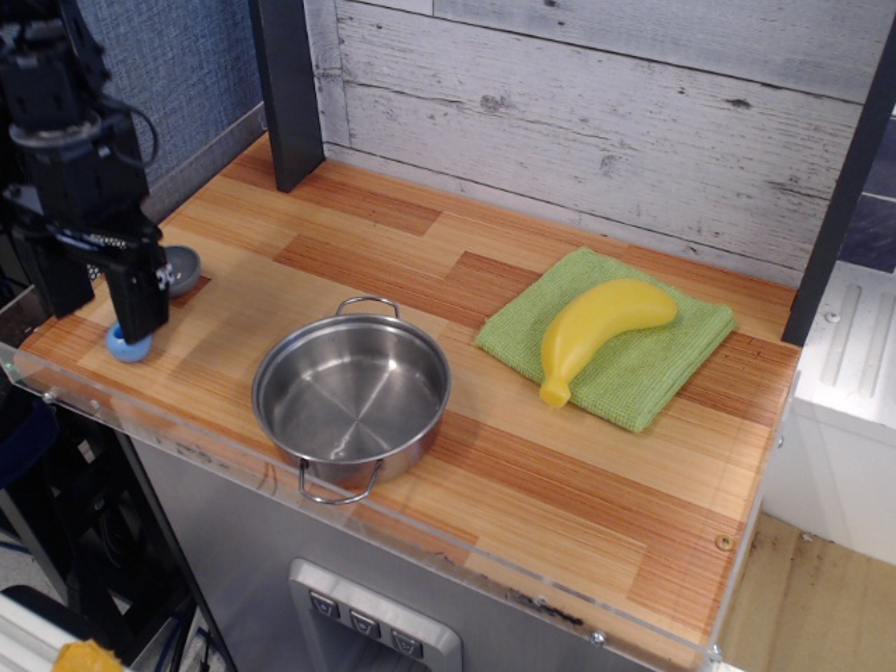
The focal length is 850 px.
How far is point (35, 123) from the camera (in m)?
0.38
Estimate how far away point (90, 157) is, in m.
0.40
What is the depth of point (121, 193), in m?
0.42
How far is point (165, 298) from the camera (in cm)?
44.3
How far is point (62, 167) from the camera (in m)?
0.39
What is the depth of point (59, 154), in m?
0.39
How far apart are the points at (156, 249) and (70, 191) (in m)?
0.05
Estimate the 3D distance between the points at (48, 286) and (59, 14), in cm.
15.2
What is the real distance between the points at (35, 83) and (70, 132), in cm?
2.5
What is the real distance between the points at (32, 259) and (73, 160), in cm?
7.5
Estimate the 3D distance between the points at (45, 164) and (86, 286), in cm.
9.5
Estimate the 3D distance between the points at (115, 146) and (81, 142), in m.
0.03
